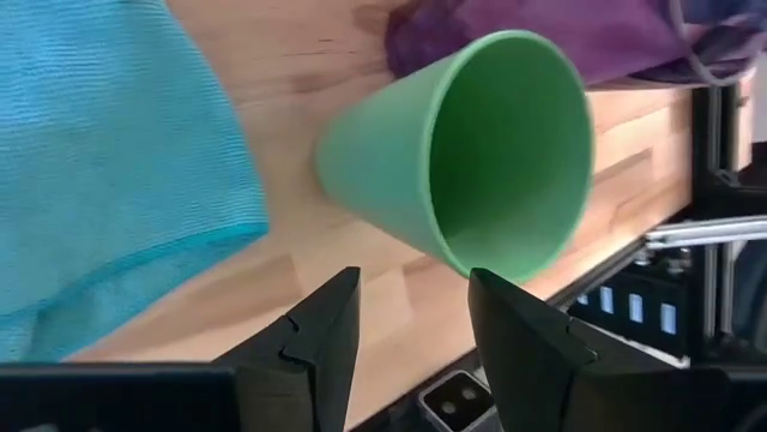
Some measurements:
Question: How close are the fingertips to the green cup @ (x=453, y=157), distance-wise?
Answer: 108 millimeters

